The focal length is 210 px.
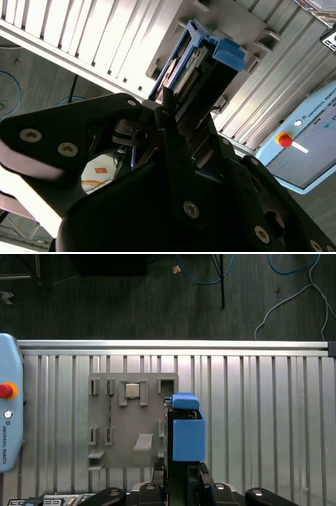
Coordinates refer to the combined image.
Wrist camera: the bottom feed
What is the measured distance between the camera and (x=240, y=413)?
495 mm

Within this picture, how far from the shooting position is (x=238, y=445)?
491 millimetres

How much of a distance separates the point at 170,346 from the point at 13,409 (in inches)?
14.40

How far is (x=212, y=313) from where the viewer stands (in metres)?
1.346

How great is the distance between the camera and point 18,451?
1.435 ft

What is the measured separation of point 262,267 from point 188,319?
24.68 inches

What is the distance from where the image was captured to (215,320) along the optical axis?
4.411 feet

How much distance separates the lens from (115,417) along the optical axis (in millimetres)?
473

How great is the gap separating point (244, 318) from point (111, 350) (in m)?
1.129

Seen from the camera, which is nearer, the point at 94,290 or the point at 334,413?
the point at 334,413

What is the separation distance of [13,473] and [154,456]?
32.6cm

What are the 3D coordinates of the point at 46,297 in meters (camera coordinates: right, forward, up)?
(-0.772, 1.303, 0.540)

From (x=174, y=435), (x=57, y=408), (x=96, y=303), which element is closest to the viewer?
(x=174, y=435)

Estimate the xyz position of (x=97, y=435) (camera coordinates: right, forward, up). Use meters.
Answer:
(-0.157, 0.459, -0.118)

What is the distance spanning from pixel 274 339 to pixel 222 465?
3.766 ft

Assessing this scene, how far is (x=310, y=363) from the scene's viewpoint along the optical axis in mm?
506

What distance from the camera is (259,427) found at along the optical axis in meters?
0.495

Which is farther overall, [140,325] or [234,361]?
[140,325]

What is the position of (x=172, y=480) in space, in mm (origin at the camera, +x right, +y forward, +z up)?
(3, 126, -60)

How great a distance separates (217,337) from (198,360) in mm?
909

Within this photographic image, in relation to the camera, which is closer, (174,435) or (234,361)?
(174,435)

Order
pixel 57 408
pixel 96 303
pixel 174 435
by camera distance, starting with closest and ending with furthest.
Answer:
pixel 174 435 → pixel 57 408 → pixel 96 303

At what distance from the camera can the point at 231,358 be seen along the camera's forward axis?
0.500m
